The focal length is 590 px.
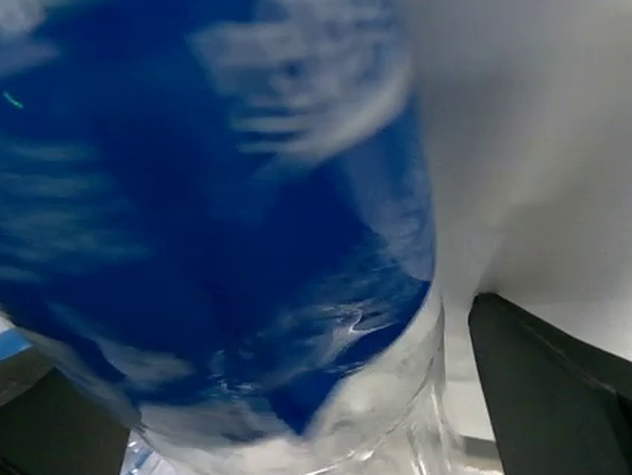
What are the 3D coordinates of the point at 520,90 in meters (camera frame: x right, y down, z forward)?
(0.032, -0.023, 0.091)

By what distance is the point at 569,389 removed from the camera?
91 millimetres

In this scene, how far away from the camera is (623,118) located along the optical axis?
89 mm

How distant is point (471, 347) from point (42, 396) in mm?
107

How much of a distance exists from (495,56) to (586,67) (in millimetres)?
13

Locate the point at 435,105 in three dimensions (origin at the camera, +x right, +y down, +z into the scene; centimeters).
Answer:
(2.0, -2.2, 9.9)

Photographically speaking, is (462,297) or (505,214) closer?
(505,214)

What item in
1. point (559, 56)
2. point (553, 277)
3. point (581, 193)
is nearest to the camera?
point (559, 56)

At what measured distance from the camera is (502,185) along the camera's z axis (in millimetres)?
109

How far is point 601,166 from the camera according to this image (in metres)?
0.098

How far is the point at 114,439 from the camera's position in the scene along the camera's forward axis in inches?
4.65

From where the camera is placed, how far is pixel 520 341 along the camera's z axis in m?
0.112

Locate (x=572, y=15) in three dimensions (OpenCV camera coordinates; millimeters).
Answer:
(35, -30, 78)

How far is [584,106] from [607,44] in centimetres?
1.2

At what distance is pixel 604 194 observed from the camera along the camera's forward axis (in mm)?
103

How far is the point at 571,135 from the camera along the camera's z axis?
95 mm

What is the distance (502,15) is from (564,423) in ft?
0.208

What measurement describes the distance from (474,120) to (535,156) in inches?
0.50

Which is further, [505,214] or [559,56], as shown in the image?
[505,214]

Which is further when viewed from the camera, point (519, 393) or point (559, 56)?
point (519, 393)

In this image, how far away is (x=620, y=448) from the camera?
0.248ft

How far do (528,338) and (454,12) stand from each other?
0.197ft

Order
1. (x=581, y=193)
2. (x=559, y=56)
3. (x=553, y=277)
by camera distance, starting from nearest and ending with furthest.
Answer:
(x=559, y=56) < (x=581, y=193) < (x=553, y=277)
